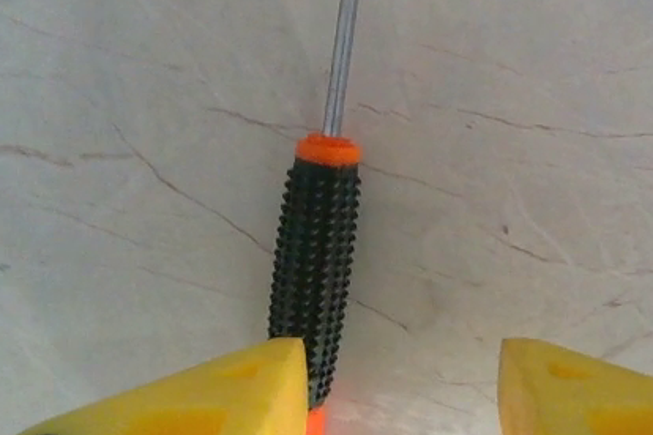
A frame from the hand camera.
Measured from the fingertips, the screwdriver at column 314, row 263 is 2 centimeters away.
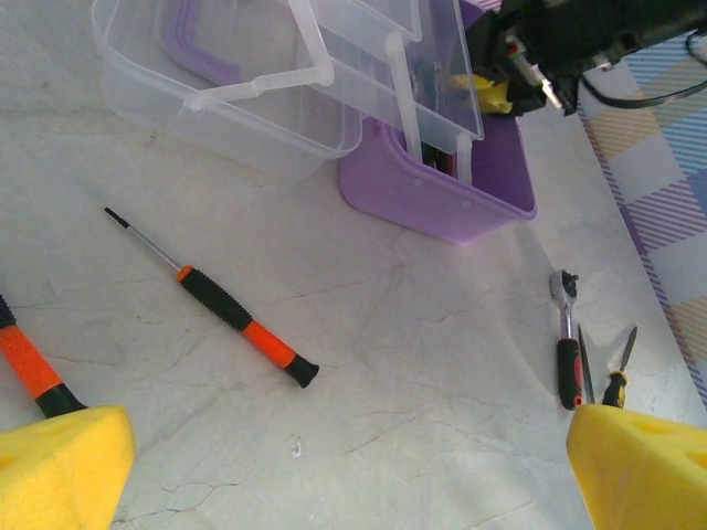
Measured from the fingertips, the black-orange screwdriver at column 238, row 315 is 16 centimeters away.
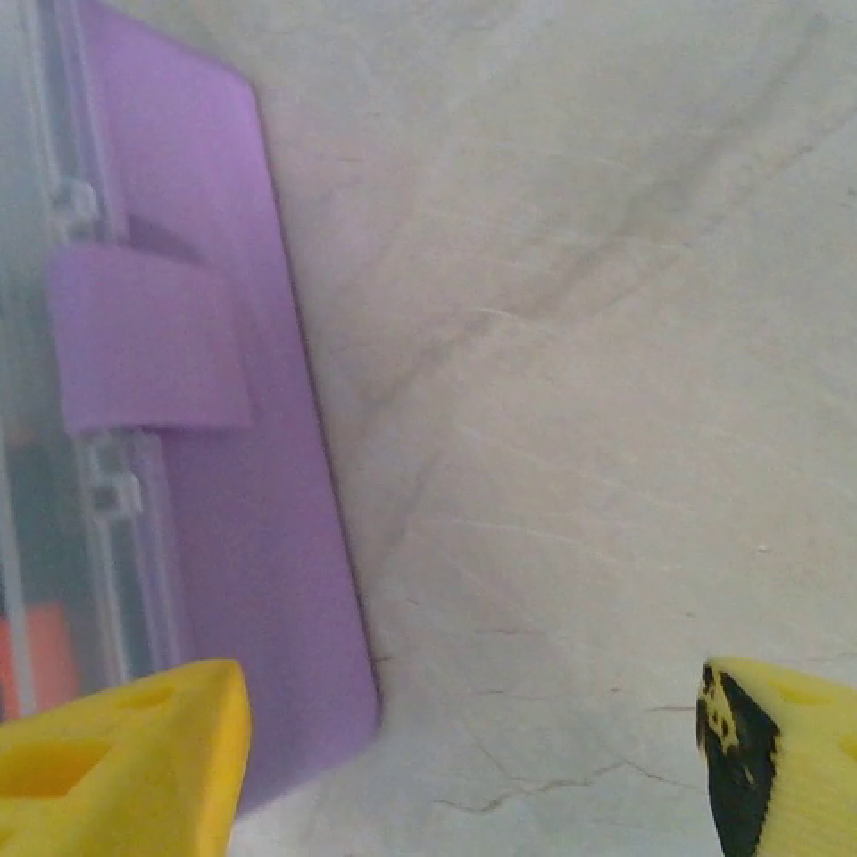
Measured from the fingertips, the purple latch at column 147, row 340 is 14 centimeters away.
